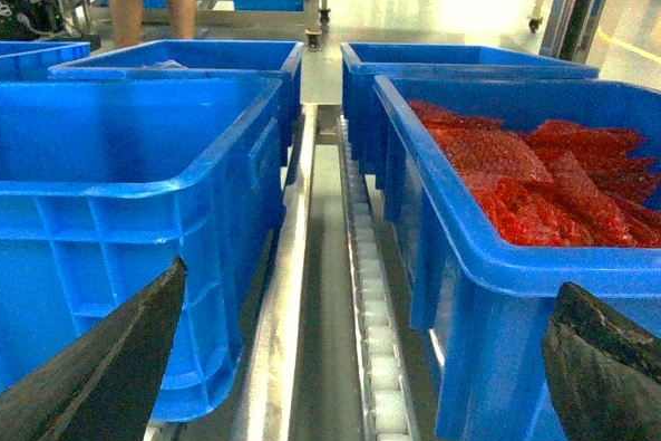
The gripper tips — how far from the roller rail at <377, 356>, in meters? Number only.
0.29
What's the fingertip-to-target distance if the target is the box at <93, 189>, in meters? Number only.
0.16
